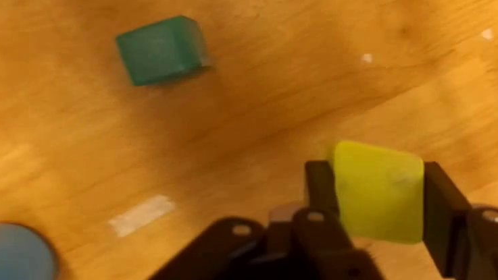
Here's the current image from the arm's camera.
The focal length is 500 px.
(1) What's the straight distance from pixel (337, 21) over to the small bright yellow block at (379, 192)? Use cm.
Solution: 16.1 centimeters
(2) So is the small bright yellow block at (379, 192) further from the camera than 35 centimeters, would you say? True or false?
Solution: false
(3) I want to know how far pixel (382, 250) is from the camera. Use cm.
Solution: 31.1 centimeters
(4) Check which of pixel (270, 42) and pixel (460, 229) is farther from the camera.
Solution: pixel (270, 42)
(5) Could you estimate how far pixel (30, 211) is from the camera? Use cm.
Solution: 32.2 centimeters
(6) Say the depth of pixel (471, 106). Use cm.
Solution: 29.5 centimeters
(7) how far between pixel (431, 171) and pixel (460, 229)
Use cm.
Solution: 3.1 centimeters
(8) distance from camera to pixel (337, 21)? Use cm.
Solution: 29.4 centimeters
